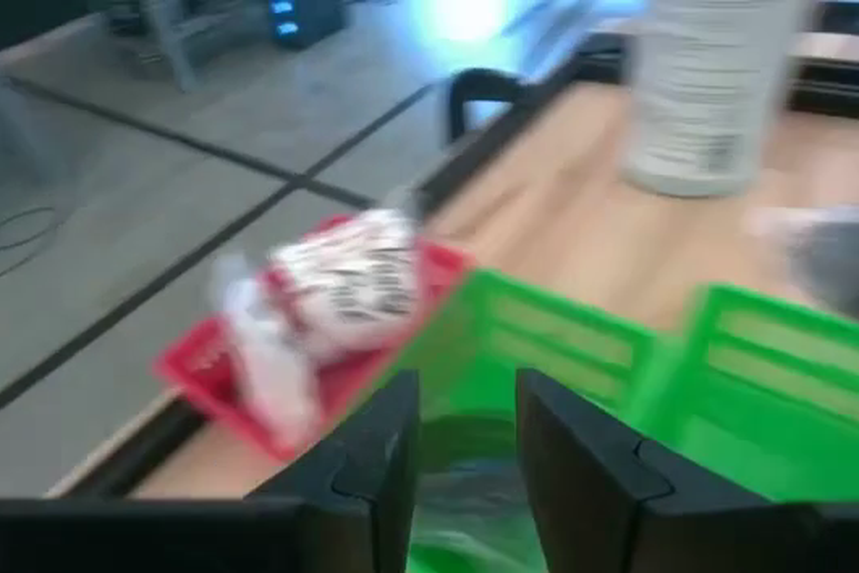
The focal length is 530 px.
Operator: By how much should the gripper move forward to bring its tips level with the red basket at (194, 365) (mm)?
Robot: About 169 millimetres, forward only.
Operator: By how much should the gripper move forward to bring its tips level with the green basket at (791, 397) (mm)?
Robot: About 138 millimetres, forward only.
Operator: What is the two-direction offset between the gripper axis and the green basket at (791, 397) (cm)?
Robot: You'd move 17.8 centimetres to the right and 8.5 centimetres down.
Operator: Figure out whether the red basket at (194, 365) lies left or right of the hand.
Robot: Hmm, left.
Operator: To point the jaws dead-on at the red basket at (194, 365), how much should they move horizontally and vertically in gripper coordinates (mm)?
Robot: Aligning the claw with the red basket at (194, 365) in the gripper frame takes 143 millimetres to the left and 83 millimetres down.
